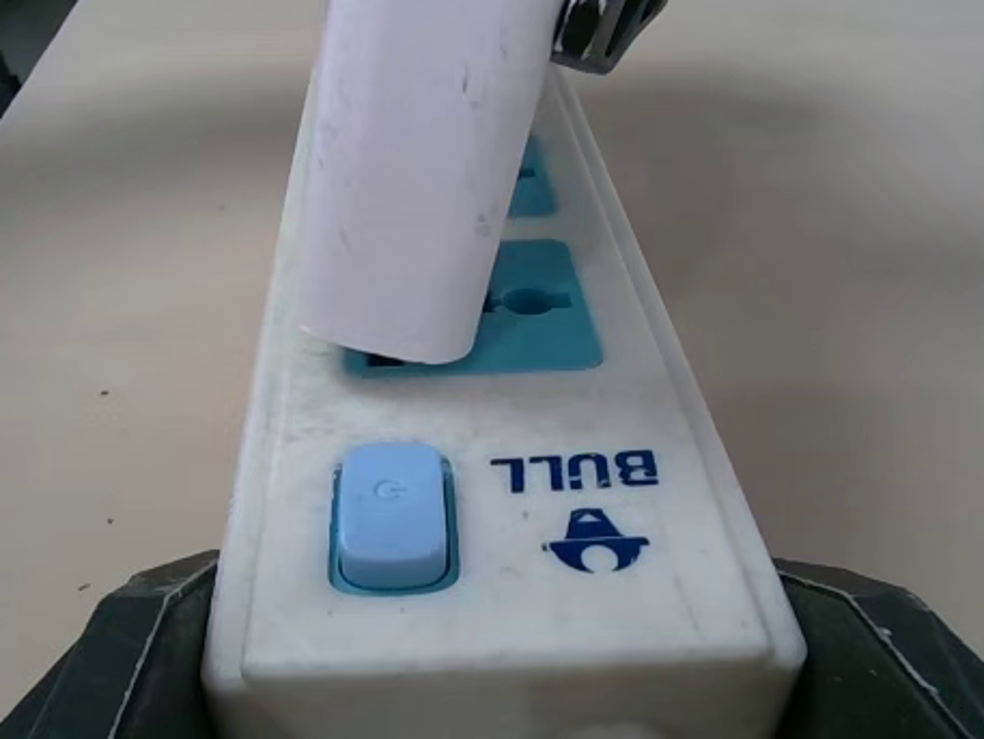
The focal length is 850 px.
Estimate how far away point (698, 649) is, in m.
0.077
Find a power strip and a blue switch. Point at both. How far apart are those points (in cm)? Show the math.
Power strip: pixel (606, 621), depth ≈ 7.9 cm
Blue switch: pixel (390, 531), depth ≈ 8.3 cm
Gap across the image ≈ 2.2 cm
Depth gap = 8.3 - 7.9 = 0.4 cm
Distance = sqrt(gap across the image^2 + depth gap^2) = sqrt(2.2^2 + 0.4^2) = 2.2 cm
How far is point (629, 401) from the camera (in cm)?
10.0
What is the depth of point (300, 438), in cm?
9.7
